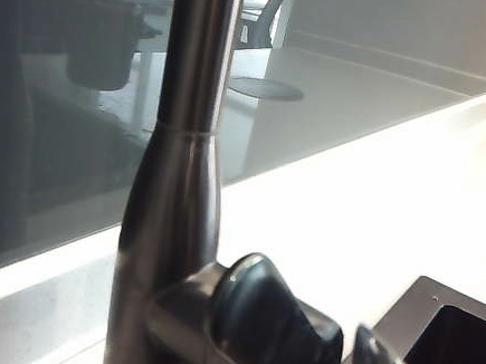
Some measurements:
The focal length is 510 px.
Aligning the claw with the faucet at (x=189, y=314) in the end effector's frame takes 0.1 in to the right and 2.6 in down.
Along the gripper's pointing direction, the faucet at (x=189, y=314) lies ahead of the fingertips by 2.6 in.
